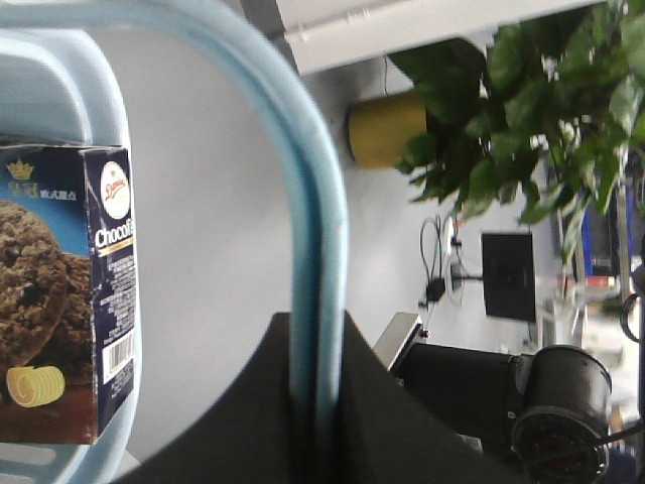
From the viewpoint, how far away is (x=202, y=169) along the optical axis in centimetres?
127.4

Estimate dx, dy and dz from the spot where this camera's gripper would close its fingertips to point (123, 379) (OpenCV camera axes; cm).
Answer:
(-8.4, 4.0, 10.3)

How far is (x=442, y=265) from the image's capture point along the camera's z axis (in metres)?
2.674

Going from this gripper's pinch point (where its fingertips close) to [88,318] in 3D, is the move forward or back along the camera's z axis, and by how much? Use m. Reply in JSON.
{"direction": "forward", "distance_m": 0.085}

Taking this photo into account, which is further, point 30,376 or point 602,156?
point 602,156

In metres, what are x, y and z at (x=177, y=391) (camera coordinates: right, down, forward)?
(-0.321, 0.405, 1.197)

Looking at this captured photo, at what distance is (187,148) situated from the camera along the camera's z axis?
4.045 ft

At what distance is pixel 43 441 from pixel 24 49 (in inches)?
6.40

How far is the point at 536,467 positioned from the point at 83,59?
38.3 cm

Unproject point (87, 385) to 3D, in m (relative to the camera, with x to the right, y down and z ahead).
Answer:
(-0.094, 0.069, 0.211)

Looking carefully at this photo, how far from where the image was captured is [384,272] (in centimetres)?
215.6

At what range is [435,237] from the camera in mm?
2650

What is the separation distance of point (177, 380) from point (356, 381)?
1.215m

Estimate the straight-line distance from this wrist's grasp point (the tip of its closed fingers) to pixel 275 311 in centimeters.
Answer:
143.5

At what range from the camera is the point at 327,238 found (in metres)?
0.087

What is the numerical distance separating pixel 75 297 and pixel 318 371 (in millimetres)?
151

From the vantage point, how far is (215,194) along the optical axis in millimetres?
1313

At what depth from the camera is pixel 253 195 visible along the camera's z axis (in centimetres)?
144.7

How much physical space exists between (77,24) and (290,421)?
109 millimetres

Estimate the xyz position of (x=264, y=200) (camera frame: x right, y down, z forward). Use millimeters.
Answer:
(-143, -66, 1489)

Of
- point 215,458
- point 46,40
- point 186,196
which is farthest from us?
point 186,196

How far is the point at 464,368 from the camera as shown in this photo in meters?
0.402

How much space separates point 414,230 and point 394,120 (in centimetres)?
85.7

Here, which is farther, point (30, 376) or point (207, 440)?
point (30, 376)

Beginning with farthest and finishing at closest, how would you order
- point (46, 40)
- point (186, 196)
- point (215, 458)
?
point (186, 196) > point (46, 40) > point (215, 458)

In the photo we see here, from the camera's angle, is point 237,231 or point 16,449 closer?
point 16,449

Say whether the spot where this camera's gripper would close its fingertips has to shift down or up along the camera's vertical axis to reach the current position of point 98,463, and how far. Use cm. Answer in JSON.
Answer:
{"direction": "down", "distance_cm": 7.6}
